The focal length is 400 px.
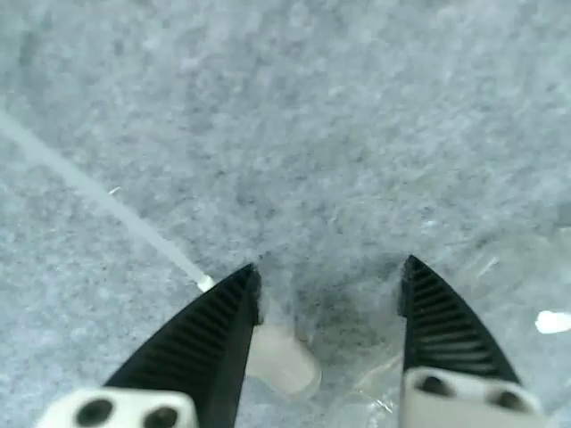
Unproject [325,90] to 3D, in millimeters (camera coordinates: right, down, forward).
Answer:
(9, -29, 95)

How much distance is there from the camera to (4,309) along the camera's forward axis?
136 millimetres

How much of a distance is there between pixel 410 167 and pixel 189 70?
0.197 feet

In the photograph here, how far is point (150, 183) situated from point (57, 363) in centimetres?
9.2

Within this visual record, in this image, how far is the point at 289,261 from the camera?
12.4cm

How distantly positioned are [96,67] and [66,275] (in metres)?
0.07

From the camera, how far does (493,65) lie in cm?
9.2

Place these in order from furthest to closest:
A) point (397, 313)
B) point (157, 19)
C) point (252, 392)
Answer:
point (252, 392)
point (397, 313)
point (157, 19)

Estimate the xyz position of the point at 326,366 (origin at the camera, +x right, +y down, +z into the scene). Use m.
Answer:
(0.016, 0.058, 0.153)

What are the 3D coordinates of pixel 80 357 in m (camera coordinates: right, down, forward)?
(-0.076, 0.053, 0.150)

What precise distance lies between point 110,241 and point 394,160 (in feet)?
0.28

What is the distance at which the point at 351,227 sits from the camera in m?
0.12

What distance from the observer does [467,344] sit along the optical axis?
89 millimetres

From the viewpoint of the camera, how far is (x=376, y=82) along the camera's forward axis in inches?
3.68

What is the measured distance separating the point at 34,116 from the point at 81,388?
113mm

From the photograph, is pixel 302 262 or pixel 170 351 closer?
pixel 170 351

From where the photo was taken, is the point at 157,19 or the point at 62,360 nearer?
the point at 157,19

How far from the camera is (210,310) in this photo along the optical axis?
0.11 m

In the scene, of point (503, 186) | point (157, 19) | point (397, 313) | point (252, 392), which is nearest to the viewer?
point (157, 19)

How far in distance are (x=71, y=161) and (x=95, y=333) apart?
68mm

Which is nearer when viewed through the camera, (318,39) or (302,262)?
(318,39)

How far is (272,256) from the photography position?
0.12 m

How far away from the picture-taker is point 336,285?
130 millimetres
